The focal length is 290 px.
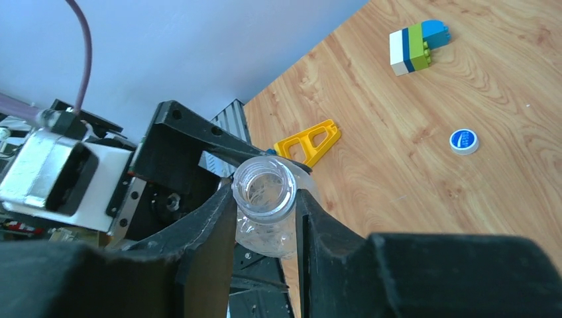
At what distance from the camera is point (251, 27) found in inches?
22.90

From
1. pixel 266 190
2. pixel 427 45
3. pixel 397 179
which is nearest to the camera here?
pixel 266 190

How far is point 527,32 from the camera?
36.4 centimetres

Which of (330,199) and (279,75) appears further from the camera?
(279,75)

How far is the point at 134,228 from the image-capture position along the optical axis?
0.647 ft

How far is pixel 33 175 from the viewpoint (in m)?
0.153

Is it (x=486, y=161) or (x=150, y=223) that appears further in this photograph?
(x=486, y=161)

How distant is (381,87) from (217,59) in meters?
0.353

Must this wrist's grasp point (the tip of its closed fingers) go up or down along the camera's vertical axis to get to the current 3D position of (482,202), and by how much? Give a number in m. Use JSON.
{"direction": "down", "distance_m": 0.034}

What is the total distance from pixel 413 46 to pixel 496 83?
123 millimetres

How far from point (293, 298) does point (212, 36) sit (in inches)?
20.02

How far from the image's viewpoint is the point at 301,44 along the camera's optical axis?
0.633m

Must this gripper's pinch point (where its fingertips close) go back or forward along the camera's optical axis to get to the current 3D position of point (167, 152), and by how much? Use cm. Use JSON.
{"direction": "forward", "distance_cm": 6.2}

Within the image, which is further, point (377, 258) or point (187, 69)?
point (187, 69)

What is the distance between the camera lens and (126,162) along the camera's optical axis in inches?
7.86

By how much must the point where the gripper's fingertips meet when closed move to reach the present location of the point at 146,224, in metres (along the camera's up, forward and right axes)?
(-0.030, 0.054, -0.089)

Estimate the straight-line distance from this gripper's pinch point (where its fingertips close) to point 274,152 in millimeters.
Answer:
385

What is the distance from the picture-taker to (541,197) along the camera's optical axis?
29.6cm

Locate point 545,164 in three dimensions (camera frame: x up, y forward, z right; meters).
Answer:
(-0.008, 0.304, 0.289)

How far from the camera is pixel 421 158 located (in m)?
0.388

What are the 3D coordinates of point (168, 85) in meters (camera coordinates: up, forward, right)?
(0.164, 0.642, -0.248)

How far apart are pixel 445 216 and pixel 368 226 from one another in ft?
0.322

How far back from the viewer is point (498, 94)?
0.359m

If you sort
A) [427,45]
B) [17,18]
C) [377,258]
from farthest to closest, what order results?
1. [17,18]
2. [427,45]
3. [377,258]

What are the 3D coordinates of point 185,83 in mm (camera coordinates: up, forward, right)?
(170, 648, -212)

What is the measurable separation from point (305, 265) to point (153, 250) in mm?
50

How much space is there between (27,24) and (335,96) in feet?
1.817
